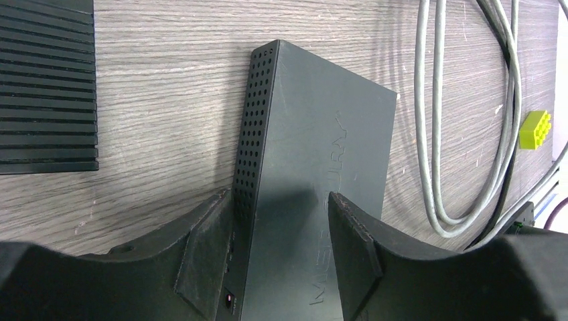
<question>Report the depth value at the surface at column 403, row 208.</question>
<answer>The surface at column 403, row 208 sits about 25.4 cm away.</answer>
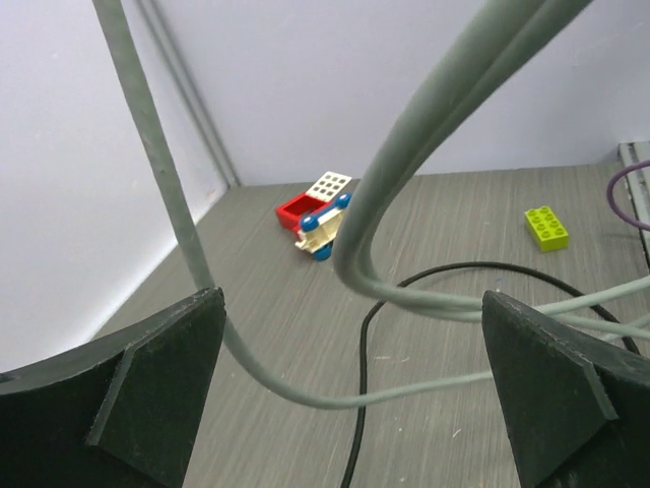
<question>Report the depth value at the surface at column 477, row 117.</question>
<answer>The surface at column 477, row 117 sits about 67.3 cm away.</answer>
